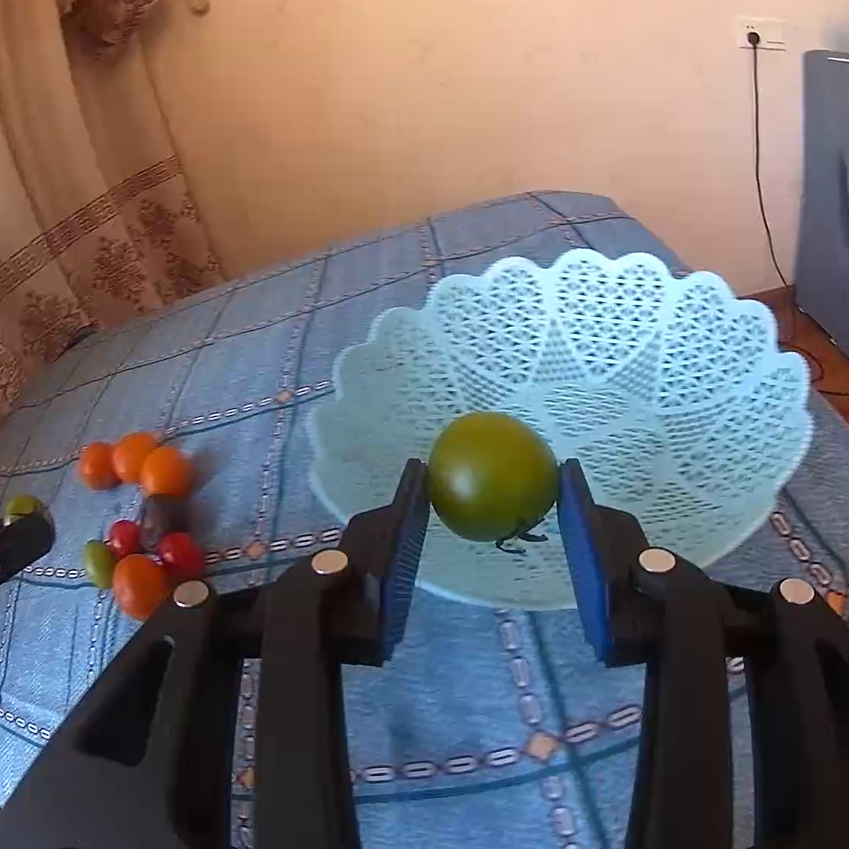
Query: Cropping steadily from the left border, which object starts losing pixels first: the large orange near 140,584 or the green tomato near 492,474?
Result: The large orange
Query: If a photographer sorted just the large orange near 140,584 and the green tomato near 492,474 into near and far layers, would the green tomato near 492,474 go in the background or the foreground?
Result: The foreground
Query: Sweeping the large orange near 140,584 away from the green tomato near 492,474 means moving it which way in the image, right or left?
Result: Left
